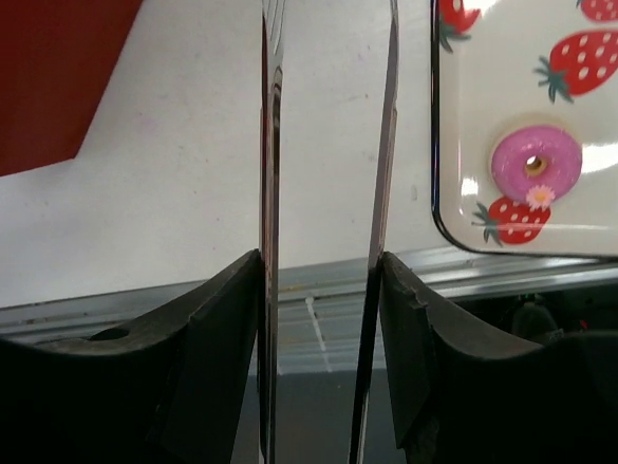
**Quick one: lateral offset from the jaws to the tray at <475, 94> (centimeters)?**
Just about 12.0 cm to the right.

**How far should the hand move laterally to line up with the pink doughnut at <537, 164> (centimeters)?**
Approximately 16.1 cm to the right.

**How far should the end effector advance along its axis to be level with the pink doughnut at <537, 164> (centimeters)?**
15.5 cm along the approach axis.

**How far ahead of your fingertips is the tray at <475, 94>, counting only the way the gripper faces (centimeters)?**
It's 21.7 cm.

